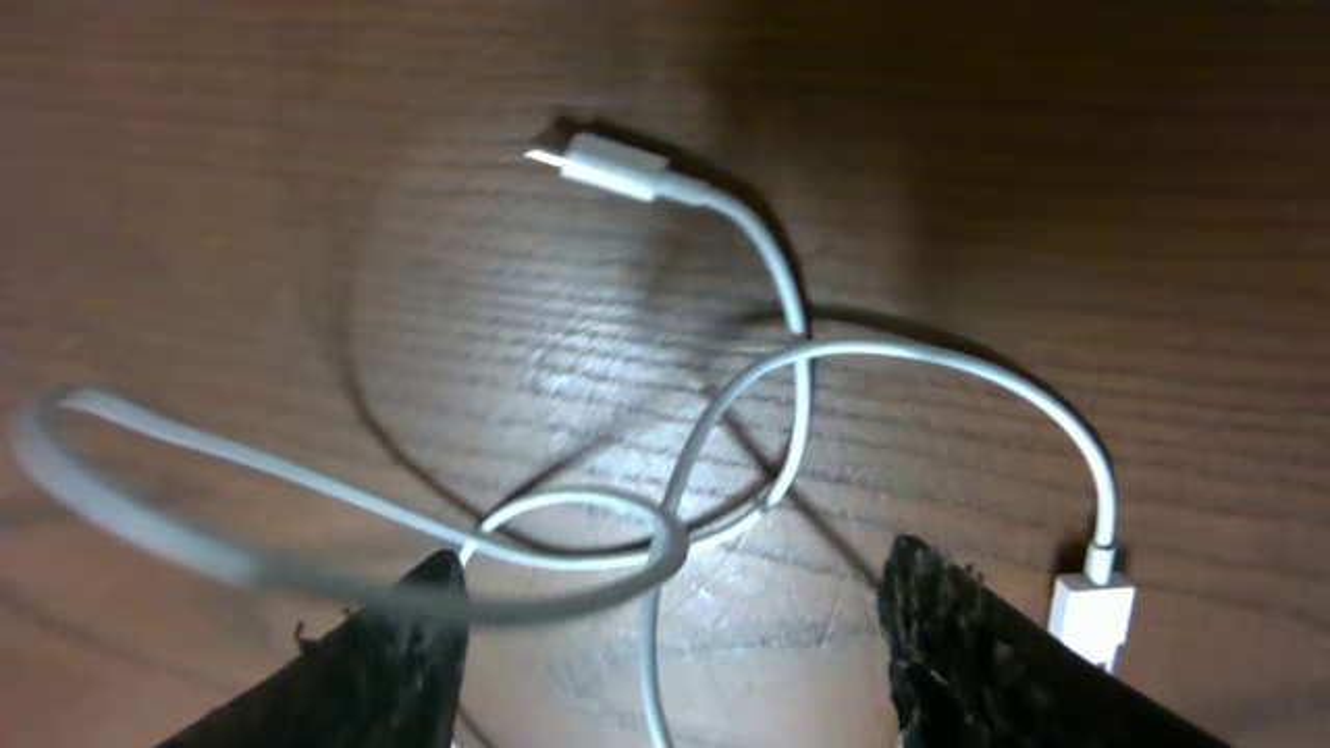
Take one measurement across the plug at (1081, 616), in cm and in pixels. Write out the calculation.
Actual span ≈ 1.5 cm
Edge pixels: (1052, 611), (1129, 625)
Apparent span = √((1129 − 1052)² + (625 − 611)²) = 78 px
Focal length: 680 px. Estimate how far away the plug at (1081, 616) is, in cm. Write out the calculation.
Distance = focal length × actual span / apparent span = 680 × 1.5 / 78 = 13.1 cm
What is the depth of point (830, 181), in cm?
11.7
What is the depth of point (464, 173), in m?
0.128
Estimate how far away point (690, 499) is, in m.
0.146
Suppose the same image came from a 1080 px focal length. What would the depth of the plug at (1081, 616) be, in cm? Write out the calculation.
Distance = focal length × actual span / apparent span = 1080 × 1.5 / 78 = 20.8 cm
